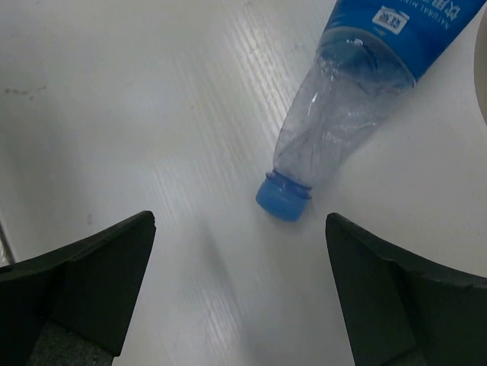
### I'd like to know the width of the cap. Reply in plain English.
For the cap, the width is 1.2in.

